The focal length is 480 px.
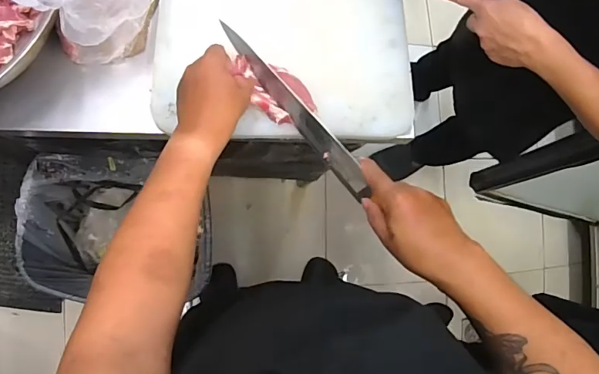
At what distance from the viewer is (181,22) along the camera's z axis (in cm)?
59.2

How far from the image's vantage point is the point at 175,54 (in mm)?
583

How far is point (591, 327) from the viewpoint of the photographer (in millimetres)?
752

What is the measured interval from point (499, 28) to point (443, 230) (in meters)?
0.268

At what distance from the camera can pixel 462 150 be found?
121.2 cm

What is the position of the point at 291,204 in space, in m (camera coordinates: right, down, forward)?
(-0.023, 0.054, 1.447)

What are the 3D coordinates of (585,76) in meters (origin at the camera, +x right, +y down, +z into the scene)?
(0.340, -0.120, 0.475)

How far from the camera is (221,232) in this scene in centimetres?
144.1

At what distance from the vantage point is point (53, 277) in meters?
0.903

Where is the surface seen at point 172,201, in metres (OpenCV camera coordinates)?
(-0.116, 0.015, 0.424)

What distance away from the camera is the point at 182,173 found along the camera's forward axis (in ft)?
1.435

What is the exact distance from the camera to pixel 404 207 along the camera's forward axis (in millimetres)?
472

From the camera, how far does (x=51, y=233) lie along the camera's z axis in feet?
3.064

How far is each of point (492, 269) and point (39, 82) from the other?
612mm
